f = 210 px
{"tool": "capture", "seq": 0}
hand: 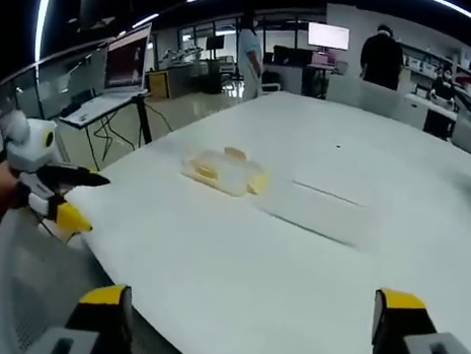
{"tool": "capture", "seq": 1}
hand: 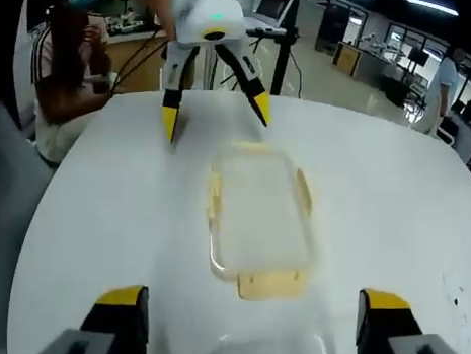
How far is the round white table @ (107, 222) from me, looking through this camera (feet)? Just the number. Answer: 0.7
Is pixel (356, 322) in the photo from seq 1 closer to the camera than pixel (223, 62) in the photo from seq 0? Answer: yes
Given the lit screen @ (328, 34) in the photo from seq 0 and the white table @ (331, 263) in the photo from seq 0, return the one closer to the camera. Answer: white table
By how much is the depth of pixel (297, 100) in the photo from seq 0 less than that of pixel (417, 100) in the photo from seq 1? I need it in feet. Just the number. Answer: 6.7
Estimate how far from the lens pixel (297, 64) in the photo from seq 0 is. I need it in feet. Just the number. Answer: 13.4
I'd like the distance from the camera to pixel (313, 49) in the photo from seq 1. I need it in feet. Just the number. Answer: 15.5
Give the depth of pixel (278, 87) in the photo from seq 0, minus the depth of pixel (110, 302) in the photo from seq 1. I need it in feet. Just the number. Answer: 8.3
